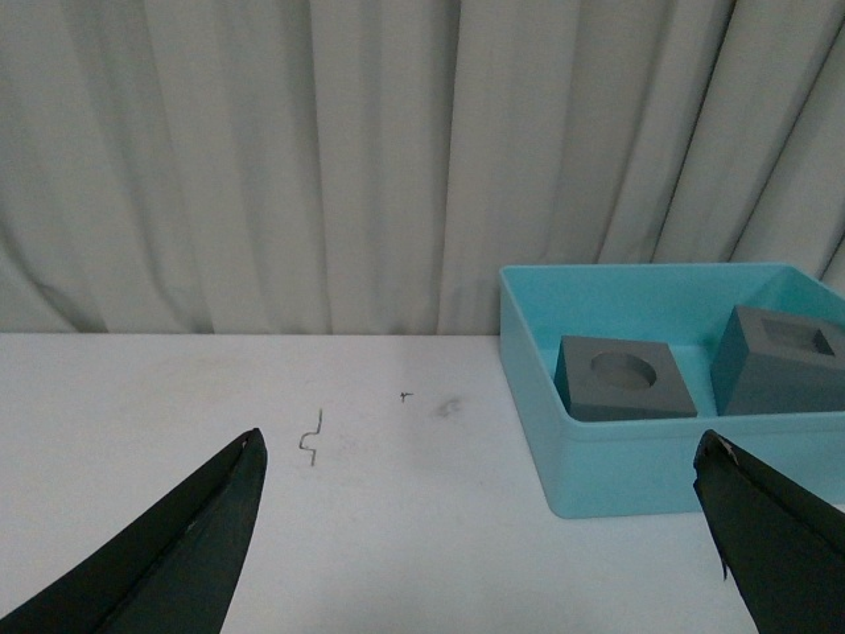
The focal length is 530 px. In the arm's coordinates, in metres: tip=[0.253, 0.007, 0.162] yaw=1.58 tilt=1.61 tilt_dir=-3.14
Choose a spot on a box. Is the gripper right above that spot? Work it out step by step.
Box: at (611, 478)
Going straight down, the gripper lands: below the picture
Gap right in the picture ≈ 0.134 m
Gap up in the picture ≈ 0.196 m
Picture right, in the arm's axes = (cos(yaw), sin(yaw)) = (cos(1.58), sin(1.58)) = (-0.009, 1.000)
Picture up, in the arm's axes = (-sin(yaw), cos(yaw)) = (-1.000, -0.009)
Move = gap right · picture right + gap up · picture up = 0.134 · (-0.009, 1.000) + 0.196 · (-1.000, -0.009) = (-0.197, 0.132) m
New position = tip + move = (0.253, 0.007) + (-0.197, 0.132) = (0.056, 0.139) m
Length of the move = √((-0.197)² + 0.132²) = 0.237 m
Lined up (within 0.02 m)? 0.237 ≥ 0.02, so no
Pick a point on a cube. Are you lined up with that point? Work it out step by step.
Cube: at (609, 379)
Going straight down, the gripper lands: below the picture
Gap right in the picture ≈ 0.150 m
Gap up in the picture ≈ 0.272 m
Picture right, in the arm's axes = (cos(yaw), sin(yaw)) = (cos(1.58), sin(1.58)) = (-0.009, 1.000)
Picture up, in the arm's axes = (-sin(yaw), cos(yaw)) = (-1.000, -0.009)
Move = gap right · picture right + gap up · picture up = 0.150 · (-0.009, 1.000) + 0.272 · (-1.000, -0.009) = (-0.273, 0.148) m
New position = tip + move = (0.253, 0.007) + (-0.273, 0.148) = (-0.020, 0.155) m
Length of the move = √((-0.273)² + 0.148²) = 0.311 m
Lined up (within 0.02 m)? 0.311 ≥ 0.02, so no
